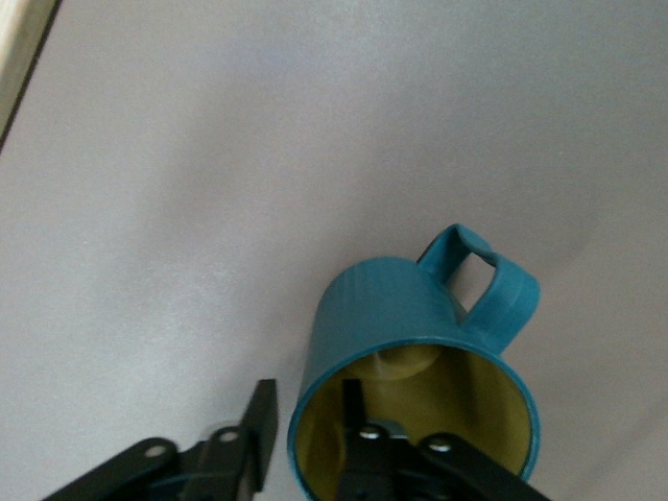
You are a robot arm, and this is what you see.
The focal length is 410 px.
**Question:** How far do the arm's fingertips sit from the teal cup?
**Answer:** 2 in.

